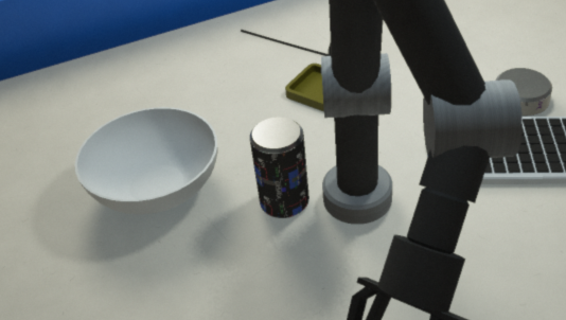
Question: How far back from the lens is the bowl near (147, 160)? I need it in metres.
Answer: 0.984 m.

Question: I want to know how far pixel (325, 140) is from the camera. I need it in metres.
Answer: 0.993 m.

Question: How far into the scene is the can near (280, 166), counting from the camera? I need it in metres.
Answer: 0.821 m.

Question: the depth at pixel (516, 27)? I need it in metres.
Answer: 1.173 m.

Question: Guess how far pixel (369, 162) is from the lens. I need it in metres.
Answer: 0.821 m.

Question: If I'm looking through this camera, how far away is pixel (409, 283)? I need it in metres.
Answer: 0.577 m.

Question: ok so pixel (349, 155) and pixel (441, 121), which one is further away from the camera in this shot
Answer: Pixel (349, 155).

